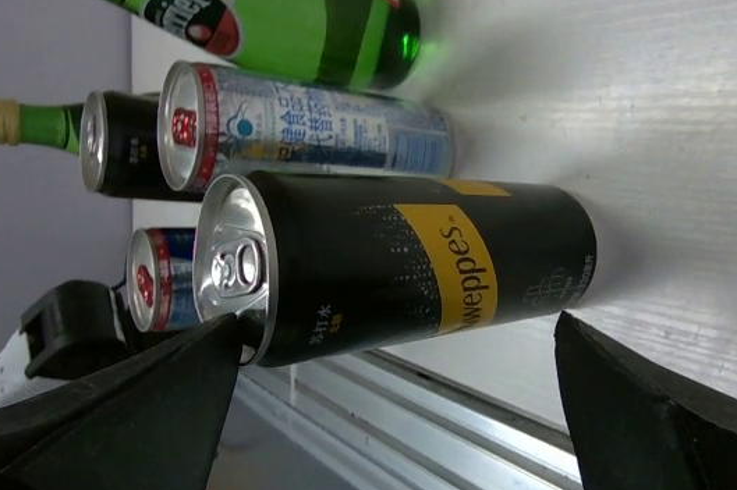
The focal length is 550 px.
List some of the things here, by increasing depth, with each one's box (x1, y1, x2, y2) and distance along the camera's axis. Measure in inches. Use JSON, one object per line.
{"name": "black soda can", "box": [194, 171, 596, 366], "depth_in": 5.4}
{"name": "blue and silver can", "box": [157, 63, 456, 192], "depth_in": 7.9}
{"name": "black soda can", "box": [79, 92, 202, 202], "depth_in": 10.5}

